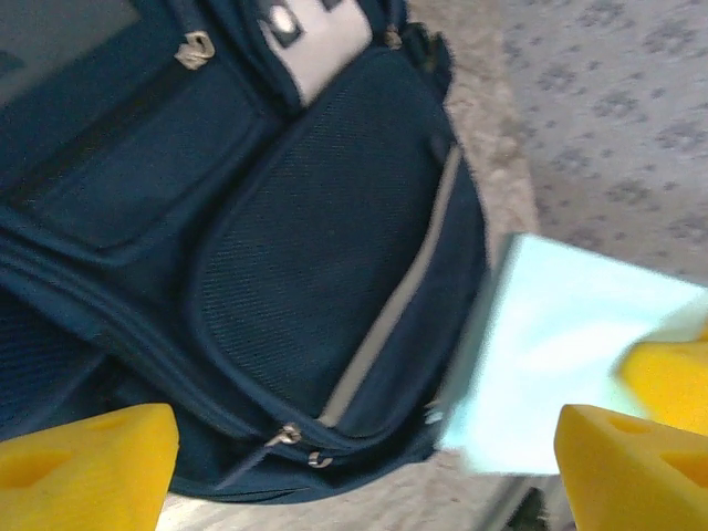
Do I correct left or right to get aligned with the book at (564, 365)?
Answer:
right
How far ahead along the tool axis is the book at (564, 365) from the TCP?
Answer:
~4.3 centimetres
